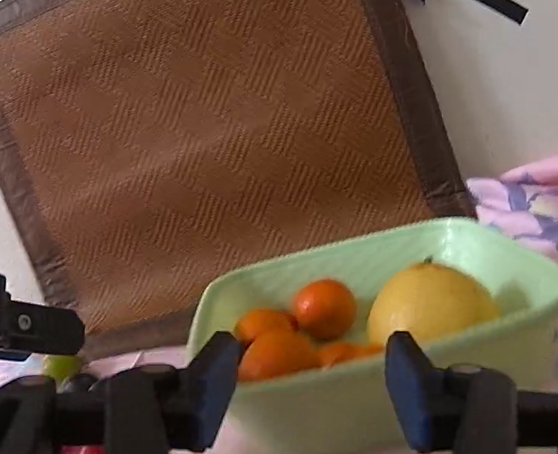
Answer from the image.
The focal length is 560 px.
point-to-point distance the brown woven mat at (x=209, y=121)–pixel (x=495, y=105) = 25.3 centimeters.
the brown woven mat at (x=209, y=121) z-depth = 45.4 centimeters.
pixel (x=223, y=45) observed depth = 44.0 centimeters.
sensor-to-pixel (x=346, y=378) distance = 19.8 centimeters.
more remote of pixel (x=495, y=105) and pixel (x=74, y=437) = Pixel (x=495, y=105).
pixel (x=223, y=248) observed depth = 47.8 centimeters.
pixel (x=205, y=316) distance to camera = 30.3 centimeters.
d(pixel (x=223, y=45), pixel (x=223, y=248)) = 16.9 centimeters.
